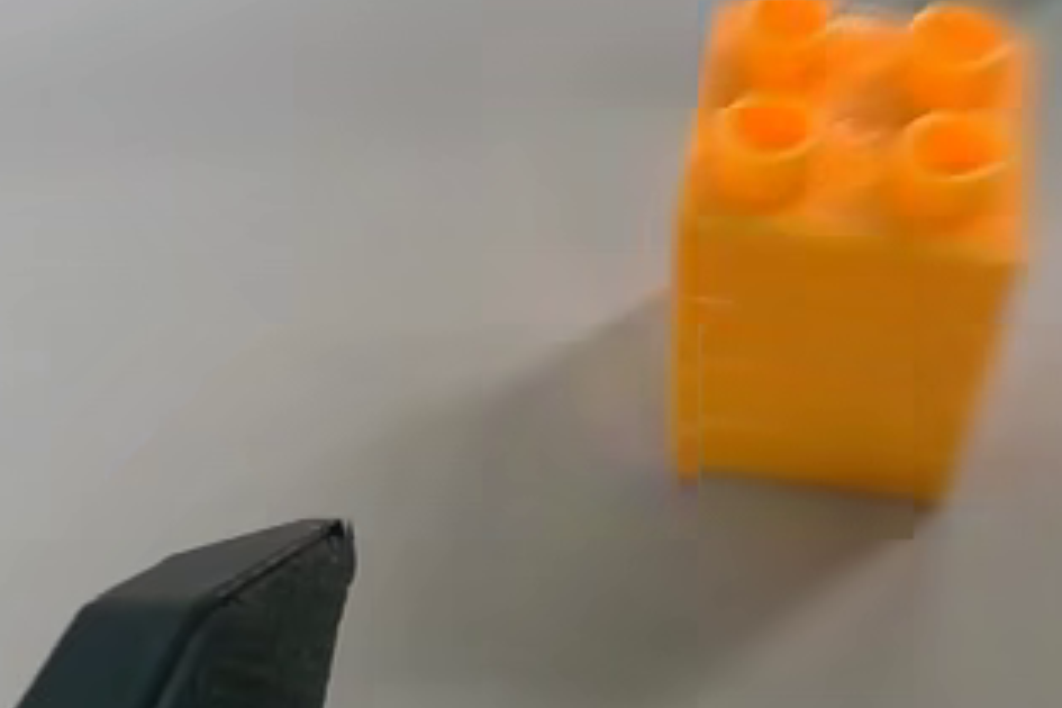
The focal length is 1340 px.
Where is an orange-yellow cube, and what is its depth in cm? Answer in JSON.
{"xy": [851, 224], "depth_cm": 11.7}
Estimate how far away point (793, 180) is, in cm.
11.6
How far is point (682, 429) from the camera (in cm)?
14.1
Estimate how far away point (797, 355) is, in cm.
12.9
